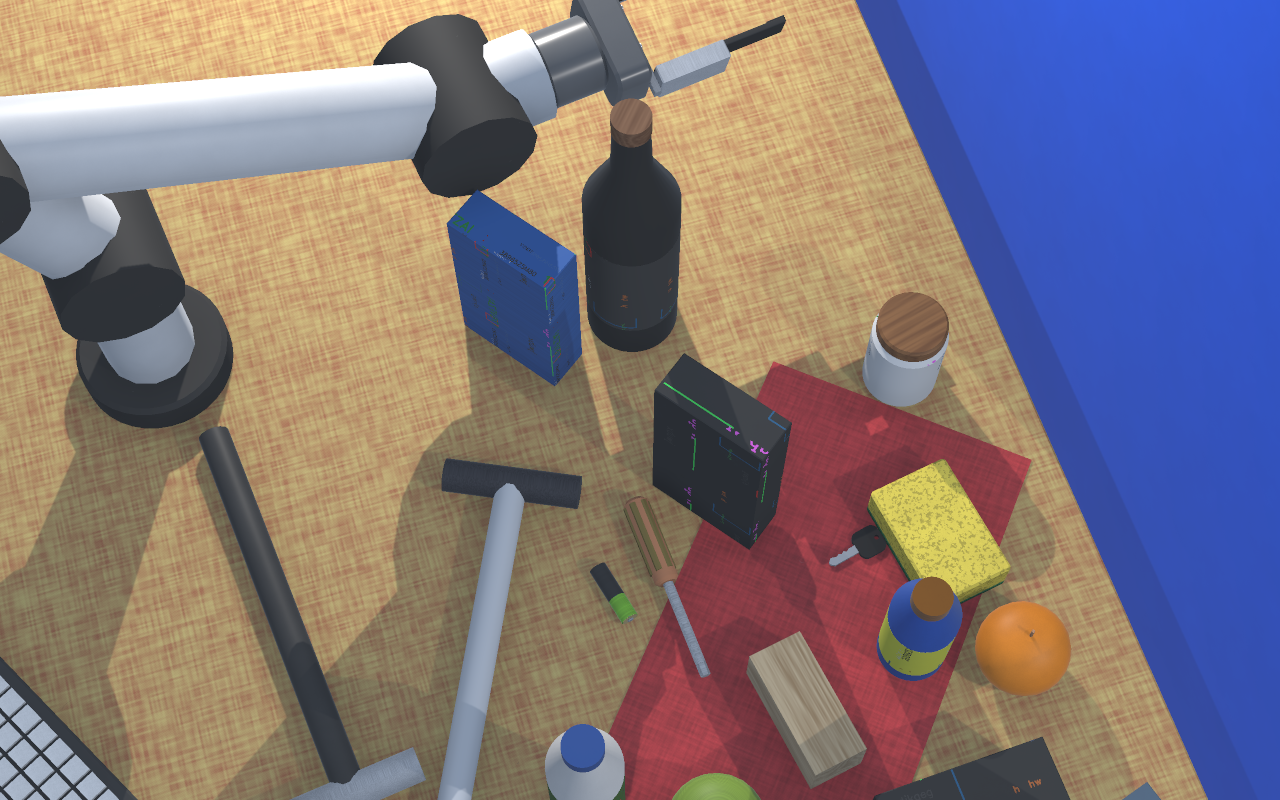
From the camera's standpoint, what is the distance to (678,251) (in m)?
1.52

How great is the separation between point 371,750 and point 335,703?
0.156 feet

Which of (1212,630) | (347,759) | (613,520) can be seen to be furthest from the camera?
(1212,630)

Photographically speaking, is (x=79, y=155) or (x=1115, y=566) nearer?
(x=79, y=155)

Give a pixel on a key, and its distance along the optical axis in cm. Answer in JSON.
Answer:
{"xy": [862, 545], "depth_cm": 154.7}

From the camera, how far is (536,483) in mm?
1546

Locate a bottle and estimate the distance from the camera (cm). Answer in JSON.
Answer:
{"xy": [919, 628], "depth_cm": 141.7}

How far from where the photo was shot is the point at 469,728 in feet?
4.80

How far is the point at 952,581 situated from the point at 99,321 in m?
0.67

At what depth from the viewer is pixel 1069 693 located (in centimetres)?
150.2

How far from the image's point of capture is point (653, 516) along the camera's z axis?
154.5 centimetres

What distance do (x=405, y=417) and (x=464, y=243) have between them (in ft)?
0.61

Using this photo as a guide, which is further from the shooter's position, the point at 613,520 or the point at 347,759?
the point at 613,520

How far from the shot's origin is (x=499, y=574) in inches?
59.68

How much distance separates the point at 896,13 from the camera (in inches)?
88.18

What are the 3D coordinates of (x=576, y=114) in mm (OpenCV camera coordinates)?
(-56, -253, 1721)

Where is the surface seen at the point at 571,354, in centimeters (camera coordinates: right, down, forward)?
(-5.6, -3.7, 159.8)

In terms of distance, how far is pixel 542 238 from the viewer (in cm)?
147.0

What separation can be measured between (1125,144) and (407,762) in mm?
825
